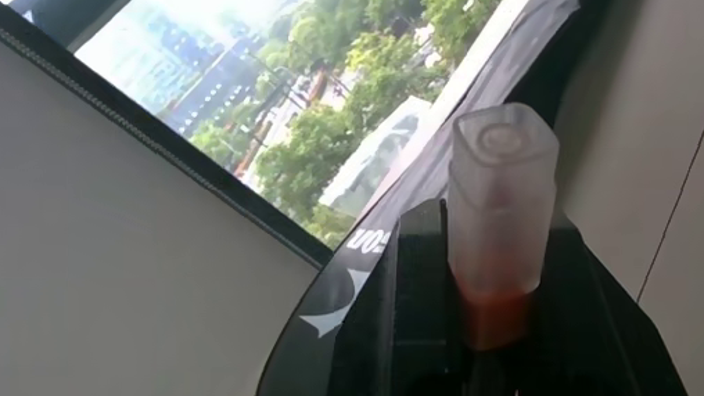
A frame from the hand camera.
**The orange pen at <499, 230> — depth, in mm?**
63 millimeters.

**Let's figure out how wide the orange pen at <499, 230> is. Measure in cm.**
1.2 centimeters.

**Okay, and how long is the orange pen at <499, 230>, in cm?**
3.0 centimeters.

